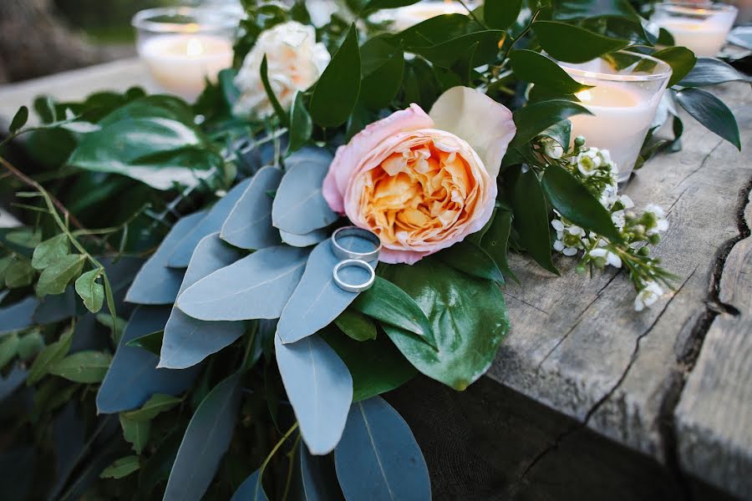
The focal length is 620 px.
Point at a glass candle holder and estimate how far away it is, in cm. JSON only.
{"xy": [619, 103], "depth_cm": 32.0}
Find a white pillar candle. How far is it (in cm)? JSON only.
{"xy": [186, 61], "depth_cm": 54.7}
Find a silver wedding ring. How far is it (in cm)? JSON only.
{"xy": [353, 253], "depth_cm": 27.7}
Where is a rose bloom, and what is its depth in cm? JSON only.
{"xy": [424, 174], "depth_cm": 28.4}
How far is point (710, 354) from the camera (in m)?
0.235
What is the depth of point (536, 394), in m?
0.243
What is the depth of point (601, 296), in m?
0.273
